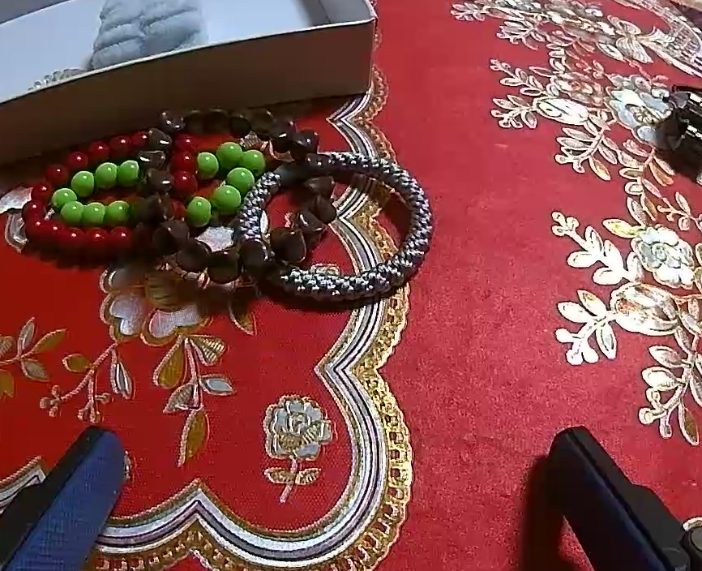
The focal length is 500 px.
the white tray at x=81, y=120 vs point x=221, y=268 closest ... point x=221, y=268
depth at point x=471, y=119 ... 191 mm
camera-nearest of point x=216, y=533 and point x=530, y=12 ... point x=216, y=533
viewer distance to the small dark hair accessory at x=698, y=129 ... 174 mm
